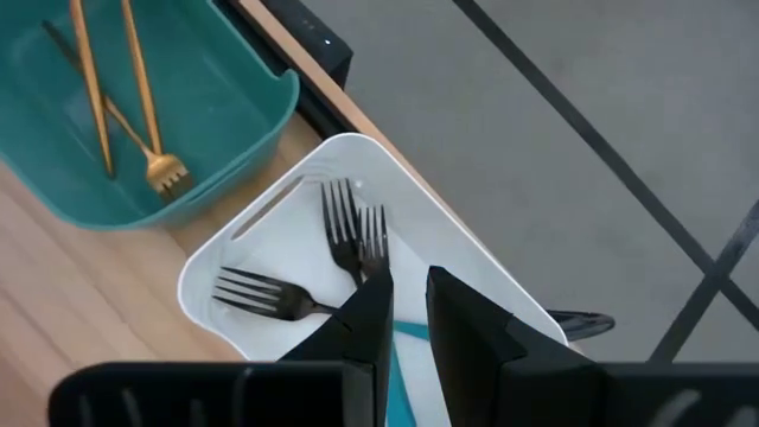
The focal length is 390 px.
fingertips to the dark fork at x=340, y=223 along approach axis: 17 centimeters
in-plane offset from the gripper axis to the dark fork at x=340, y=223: 4 centimeters left, 5 centimeters down
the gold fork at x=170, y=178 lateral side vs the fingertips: left
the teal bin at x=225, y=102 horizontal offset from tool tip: 13 centimeters left
